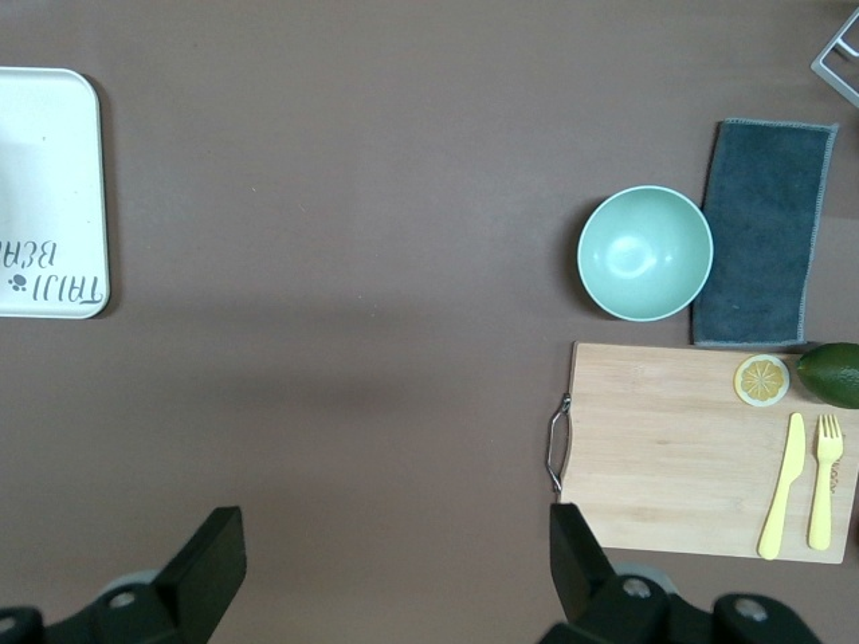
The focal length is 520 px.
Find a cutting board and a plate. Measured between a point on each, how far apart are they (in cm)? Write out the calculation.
Cutting board: at (673, 466), depth ~ 57.8 cm
Plate: at (51, 177), depth ~ 56.5 cm
Gap in the image plane ~ 75.9 cm
Depth gap = 57.8 - 56.5 = 1.3 cm
Distance = sqrt(gap in the image plane**2 + depth gap**2) = sqrt(75.9**2 + 1.3**2) = 75.9 cm
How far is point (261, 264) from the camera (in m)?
0.573
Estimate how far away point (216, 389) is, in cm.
59.3
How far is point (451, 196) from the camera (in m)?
0.559
